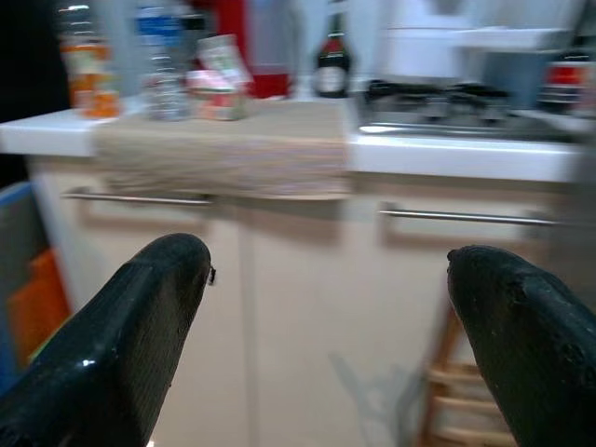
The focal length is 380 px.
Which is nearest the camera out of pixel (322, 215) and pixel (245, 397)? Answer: pixel (322, 215)
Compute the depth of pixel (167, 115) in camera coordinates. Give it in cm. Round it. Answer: 54 centimeters
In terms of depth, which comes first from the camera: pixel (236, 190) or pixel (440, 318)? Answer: pixel (236, 190)
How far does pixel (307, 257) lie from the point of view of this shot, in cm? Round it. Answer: 54 centimeters
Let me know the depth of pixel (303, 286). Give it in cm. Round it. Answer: 56 centimeters
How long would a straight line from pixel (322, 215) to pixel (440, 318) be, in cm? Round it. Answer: 24 centimeters
